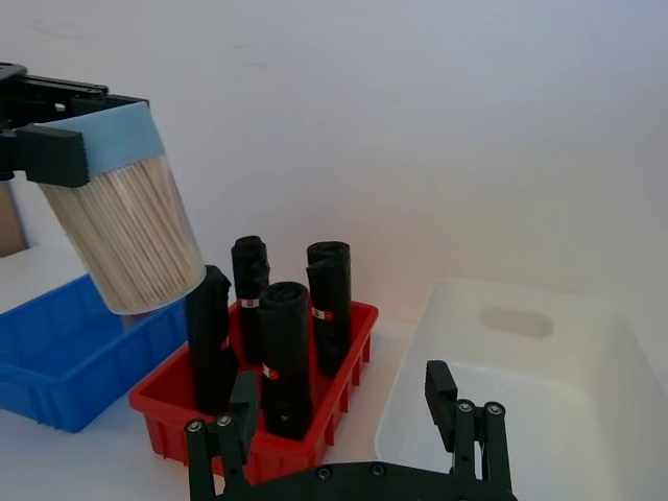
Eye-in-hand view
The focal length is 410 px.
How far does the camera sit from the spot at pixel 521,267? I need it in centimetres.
51.6
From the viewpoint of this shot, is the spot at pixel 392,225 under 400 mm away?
Nope
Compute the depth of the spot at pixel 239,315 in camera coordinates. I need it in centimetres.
49.1
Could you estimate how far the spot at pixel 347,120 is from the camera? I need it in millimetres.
530
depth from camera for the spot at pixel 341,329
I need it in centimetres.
45.9
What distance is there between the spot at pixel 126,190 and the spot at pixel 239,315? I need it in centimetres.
36.0
